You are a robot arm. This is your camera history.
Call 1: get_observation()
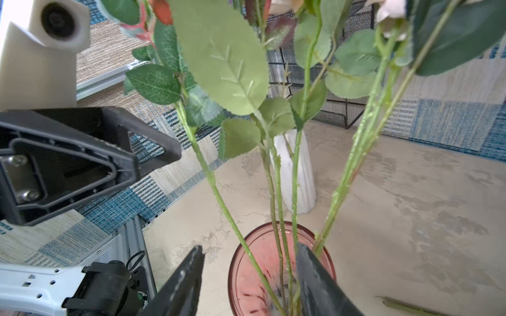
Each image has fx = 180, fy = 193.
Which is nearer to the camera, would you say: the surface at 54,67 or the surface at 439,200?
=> the surface at 54,67
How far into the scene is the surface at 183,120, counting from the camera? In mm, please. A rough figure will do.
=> 134 millimeters
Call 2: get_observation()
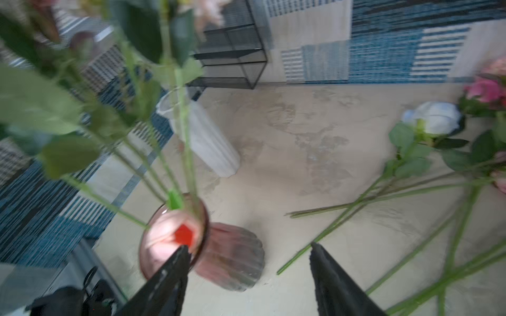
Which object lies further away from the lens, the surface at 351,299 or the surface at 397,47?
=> the surface at 397,47
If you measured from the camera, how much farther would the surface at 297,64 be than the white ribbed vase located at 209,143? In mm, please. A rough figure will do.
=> 176 millimeters
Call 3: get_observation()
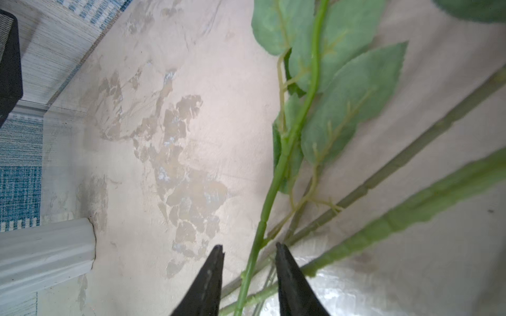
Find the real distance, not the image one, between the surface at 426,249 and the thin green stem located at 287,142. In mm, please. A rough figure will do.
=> 80 millimeters
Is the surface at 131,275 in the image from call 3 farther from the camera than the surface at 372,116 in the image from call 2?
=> no
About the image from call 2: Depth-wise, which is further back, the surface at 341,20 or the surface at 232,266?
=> the surface at 341,20
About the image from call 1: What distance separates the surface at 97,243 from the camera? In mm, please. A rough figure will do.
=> 595 millimeters
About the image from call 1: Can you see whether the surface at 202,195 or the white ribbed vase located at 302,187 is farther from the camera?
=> the surface at 202,195
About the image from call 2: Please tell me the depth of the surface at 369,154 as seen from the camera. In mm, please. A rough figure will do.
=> 384 millimeters
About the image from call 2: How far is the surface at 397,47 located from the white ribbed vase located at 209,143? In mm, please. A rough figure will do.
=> 490 millimeters
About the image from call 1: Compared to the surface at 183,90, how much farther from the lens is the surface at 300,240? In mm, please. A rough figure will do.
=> 56 millimeters
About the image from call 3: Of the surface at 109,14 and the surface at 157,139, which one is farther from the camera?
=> the surface at 109,14
